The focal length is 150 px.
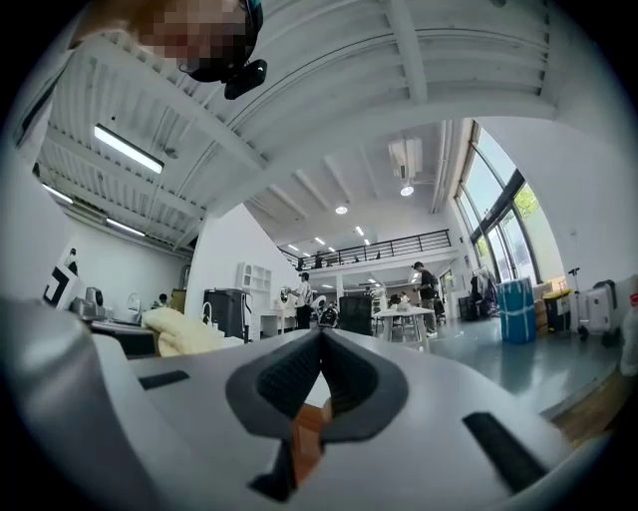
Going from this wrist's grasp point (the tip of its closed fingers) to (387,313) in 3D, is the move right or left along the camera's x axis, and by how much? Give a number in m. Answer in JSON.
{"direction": "right", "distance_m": 0.675}

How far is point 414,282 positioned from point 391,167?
5650mm

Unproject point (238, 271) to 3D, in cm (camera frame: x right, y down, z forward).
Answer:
(-222.7, 42.2, 366.8)

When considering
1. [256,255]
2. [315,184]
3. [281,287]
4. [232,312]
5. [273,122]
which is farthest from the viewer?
[315,184]

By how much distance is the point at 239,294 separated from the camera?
2.257m

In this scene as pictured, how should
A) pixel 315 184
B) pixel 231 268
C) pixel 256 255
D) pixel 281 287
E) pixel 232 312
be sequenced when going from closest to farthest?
pixel 232 312, pixel 231 268, pixel 256 255, pixel 281 287, pixel 315 184

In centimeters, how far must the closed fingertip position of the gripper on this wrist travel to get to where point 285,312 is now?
488.6

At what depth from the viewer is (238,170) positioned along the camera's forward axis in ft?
6.040

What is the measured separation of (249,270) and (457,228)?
728.6 cm

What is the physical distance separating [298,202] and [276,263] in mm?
4047

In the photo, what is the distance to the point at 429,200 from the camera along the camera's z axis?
5791 millimetres

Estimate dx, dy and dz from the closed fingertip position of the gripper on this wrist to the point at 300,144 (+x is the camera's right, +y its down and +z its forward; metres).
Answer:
(-0.252, -1.339, 1.387)

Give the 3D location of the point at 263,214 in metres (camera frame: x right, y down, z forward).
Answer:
(-3.273, -2.310, 7.830)

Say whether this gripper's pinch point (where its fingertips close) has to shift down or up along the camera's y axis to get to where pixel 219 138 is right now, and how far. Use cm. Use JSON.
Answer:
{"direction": "up", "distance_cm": 134.6}

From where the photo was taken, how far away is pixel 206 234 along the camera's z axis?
7.629 ft

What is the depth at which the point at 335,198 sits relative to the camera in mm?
7397

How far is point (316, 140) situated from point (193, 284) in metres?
2.742

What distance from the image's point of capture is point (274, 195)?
6.822 metres

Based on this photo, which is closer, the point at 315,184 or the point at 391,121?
the point at 391,121

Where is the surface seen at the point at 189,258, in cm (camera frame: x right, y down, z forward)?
(-461.6, 10.4, 422.8)

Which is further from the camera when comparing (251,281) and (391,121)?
(251,281)

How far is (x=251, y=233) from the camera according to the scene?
429.1 cm

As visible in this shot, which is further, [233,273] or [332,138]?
[233,273]

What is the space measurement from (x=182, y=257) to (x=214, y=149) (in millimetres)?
4511

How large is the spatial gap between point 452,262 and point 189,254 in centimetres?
1026.7

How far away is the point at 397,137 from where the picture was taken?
366.8cm

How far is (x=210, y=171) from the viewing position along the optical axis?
1778 millimetres
